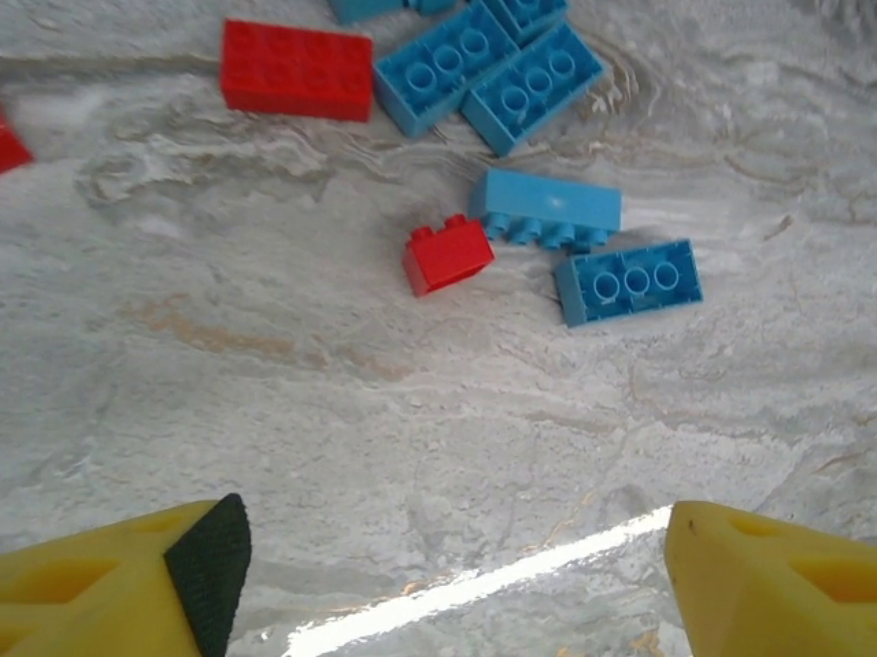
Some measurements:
Prompt: To line the red lego @ (296, 71) up vertically with the light blue brick @ (535, 85) in the picture, must the red lego @ (296, 71) slide to the right?
Response: yes

Prompt: If the photo were rotated 360 degrees, which side would the red lego @ (296, 71) end up on, left or right?
Response: left

